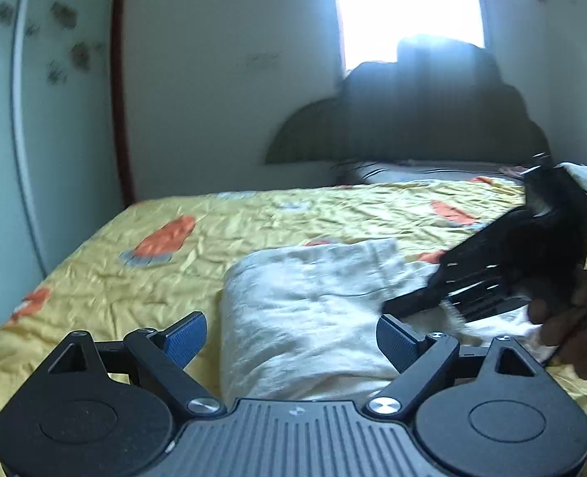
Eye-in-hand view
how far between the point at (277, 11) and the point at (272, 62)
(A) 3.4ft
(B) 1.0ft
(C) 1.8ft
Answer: (B) 1.0ft
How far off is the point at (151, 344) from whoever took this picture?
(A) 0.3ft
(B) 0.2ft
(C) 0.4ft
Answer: (A) 0.3ft
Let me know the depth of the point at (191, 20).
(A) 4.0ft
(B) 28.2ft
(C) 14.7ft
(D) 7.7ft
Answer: (A) 4.0ft
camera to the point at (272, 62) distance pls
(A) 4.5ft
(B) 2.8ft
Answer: (A) 4.5ft
